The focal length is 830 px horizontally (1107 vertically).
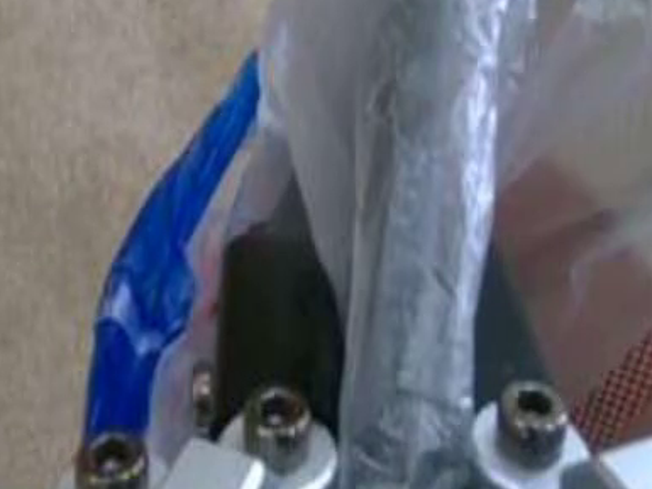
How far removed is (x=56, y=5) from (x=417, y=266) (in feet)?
1.89

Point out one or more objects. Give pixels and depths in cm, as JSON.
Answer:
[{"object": "trash bin", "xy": [446, 122], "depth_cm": 10.2}]

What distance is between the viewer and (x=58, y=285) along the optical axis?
0.52 metres

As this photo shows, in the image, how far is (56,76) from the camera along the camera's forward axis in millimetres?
587

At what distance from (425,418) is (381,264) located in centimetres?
1.5

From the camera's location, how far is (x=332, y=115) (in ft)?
0.39

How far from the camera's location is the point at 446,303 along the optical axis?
0.318 feet

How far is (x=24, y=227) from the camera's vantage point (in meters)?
0.53

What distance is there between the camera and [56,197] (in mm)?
548

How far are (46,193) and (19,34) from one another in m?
0.10

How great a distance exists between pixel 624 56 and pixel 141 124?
484 millimetres

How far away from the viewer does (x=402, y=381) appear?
95mm

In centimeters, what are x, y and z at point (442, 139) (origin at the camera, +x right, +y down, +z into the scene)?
(1.4, -1.0, 10.1)

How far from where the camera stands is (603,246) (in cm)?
20.4

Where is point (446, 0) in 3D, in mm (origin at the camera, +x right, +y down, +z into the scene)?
(15, -23, 105)
